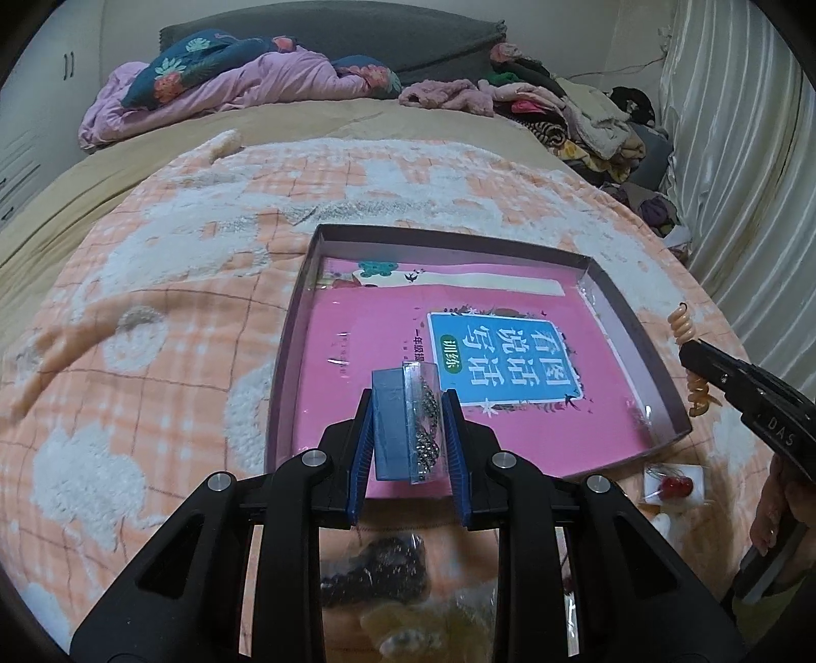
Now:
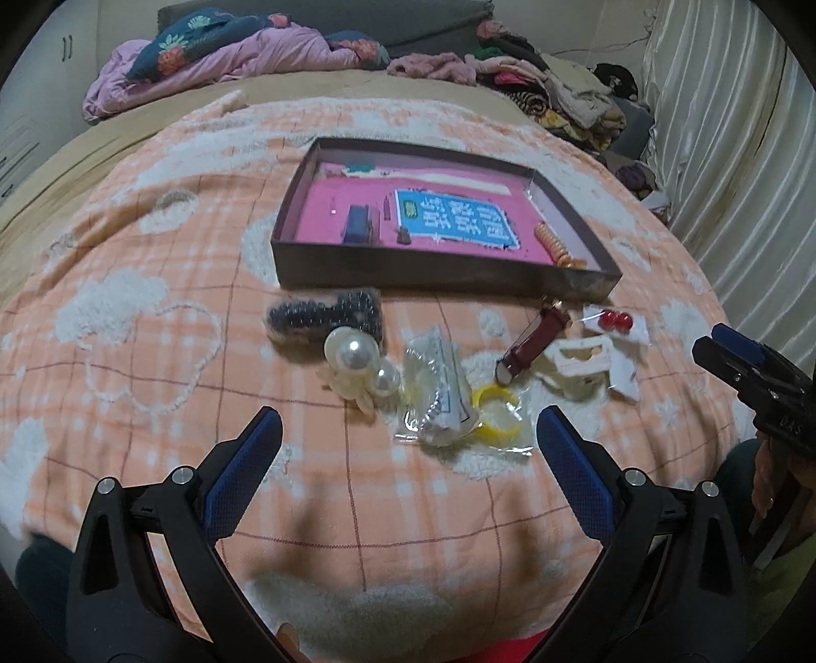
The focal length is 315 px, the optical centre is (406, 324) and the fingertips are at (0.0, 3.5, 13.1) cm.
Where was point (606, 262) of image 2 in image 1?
[676, 410]
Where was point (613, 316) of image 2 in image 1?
[676, 485]
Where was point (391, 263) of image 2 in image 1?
[440, 495]
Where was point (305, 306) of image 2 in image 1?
[331, 581]
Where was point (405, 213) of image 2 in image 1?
[444, 363]
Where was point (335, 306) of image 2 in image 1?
[368, 573]
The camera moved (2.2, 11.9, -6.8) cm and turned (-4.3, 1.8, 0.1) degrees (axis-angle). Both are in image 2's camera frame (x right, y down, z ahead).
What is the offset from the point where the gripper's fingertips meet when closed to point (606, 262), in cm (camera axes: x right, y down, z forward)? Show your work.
In image 1: (676, 410)
Lens distortion: too large to triangulate
Depth ~ 26.8 cm
Right of the camera ~ 20.2 cm
Down from the camera ~ -6.3 cm
From the fingertips = (right, down, depth) - fingertips = (20.2, -6.3, 26.8) - (0.0, 3.5, 13.1) = (20.2, -9.8, 13.7) cm
Between the fingers? no
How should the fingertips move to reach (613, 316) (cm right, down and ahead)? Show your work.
In image 1: (676, 485)
Lens distortion: too large to triangulate
Depth ~ 23.1 cm
Right of the camera ~ 18.0 cm
Down from the camera ~ -0.7 cm
From the fingertips = (right, down, depth) - fingertips = (18.0, -0.7, 23.1) - (0.0, 3.5, 13.1) = (18.0, -4.2, 10.0) cm
Between the fingers? no
